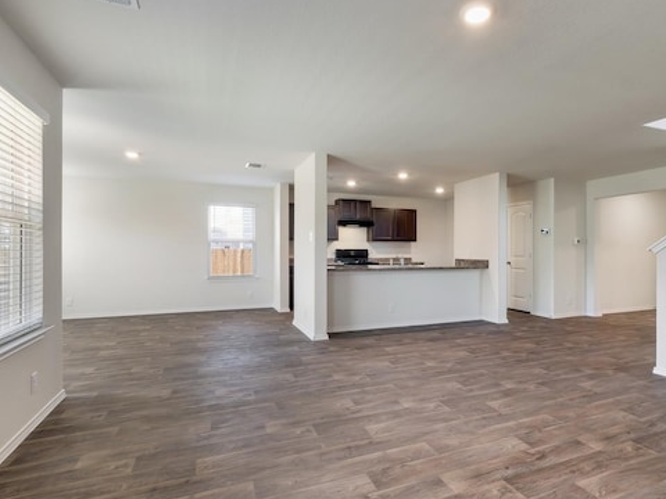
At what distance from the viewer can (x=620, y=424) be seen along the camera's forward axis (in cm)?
238

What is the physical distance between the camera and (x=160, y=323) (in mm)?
6456

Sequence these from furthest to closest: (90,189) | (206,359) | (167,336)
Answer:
(90,189), (167,336), (206,359)

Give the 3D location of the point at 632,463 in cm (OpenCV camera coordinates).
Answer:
(170, 122, 194)

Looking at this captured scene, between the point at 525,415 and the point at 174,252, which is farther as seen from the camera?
the point at 174,252

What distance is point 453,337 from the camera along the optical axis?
5048 millimetres

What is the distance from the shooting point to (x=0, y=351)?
2.35 meters

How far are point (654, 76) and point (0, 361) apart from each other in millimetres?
4636

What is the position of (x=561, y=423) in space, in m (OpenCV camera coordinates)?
(1.60, 1.22, 2.45)

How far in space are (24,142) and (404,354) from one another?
3.80 m

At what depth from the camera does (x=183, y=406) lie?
3.09 m

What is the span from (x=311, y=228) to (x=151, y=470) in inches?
132

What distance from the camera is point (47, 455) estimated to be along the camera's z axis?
245 cm

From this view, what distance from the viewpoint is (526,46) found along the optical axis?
217 centimetres

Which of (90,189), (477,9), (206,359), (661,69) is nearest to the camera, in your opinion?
(477,9)

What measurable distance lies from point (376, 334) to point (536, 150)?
3286mm

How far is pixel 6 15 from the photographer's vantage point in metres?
2.30

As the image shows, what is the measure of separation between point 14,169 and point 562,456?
12.4 ft

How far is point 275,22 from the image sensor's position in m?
2.15

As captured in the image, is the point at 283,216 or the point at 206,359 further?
the point at 283,216

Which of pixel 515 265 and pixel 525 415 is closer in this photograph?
pixel 525 415

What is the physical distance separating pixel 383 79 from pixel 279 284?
5.38 metres

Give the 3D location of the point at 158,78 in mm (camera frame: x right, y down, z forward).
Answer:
(-1268, -1279, 2946)
